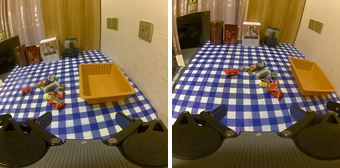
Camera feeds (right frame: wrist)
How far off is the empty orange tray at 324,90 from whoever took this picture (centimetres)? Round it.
approximately 35 centimeters
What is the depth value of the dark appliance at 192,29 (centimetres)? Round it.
approximately 68 centimeters
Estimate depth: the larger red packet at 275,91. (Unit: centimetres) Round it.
approximately 37 centimeters
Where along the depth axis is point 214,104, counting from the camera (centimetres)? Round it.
approximately 32 centimeters
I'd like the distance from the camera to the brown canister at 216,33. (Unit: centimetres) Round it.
approximately 61 centimeters
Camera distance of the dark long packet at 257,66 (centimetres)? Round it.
approximately 48 centimeters
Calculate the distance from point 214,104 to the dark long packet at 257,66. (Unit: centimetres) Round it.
approximately 27 centimeters
